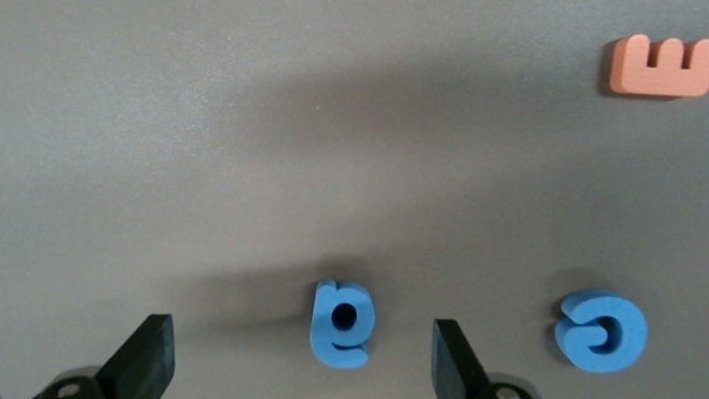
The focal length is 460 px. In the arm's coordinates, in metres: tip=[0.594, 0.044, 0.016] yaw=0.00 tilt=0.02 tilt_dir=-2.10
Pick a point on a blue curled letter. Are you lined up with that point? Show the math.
Blue curled letter: pixel (343, 311)
Going straight down, the gripper lands at: (305, 328)
Error right in the picture ≈ 0.014 m
Error up in the picture ≈ 0.003 m
Picture right, in the arm's axes = (cos(yaw), sin(yaw)) = (cos(0.00), sin(0.00)) = (1.000, 0.000)
Picture up, in the arm's axes = (-sin(yaw), cos(yaw)) = (0.000, 1.000)
Move = error right × picture right + error up × picture up = 0.014 × (1.000, 0.000) + 0.003 × (0.000, 1.000) = (0.014, 0.003) m
Goal = tip + move = (0.594, 0.044) + (0.014, 0.003) = (0.608, 0.047) m
Distance to move = √(0.014² + 0.003²) = 0.014 m
Lined up (within 0.02 m)? 0.014 < 0.02, so yes
